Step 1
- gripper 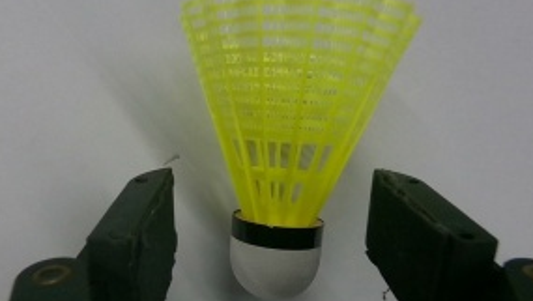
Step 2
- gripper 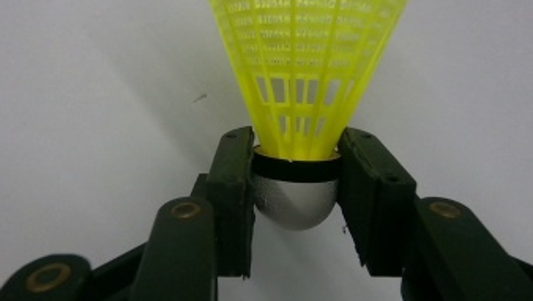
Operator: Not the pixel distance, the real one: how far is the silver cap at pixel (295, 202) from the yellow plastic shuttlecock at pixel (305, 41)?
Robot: 0.036 m
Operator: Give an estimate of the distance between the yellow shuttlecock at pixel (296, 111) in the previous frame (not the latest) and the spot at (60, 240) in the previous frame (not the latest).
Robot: 0.080 m
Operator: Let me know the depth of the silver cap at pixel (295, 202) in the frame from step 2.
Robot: 0.079 m
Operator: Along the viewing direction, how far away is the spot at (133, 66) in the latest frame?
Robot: 0.132 m
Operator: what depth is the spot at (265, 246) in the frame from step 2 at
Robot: 0.134 m
